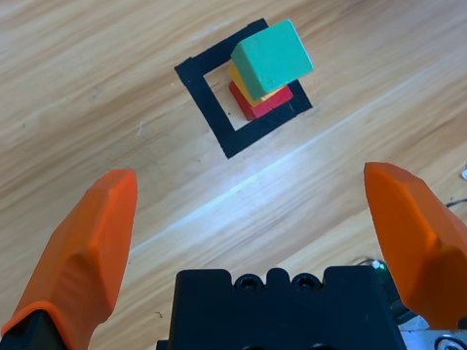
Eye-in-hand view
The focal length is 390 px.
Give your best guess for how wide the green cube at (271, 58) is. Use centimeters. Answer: 4.7
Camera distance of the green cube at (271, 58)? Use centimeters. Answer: 26.2
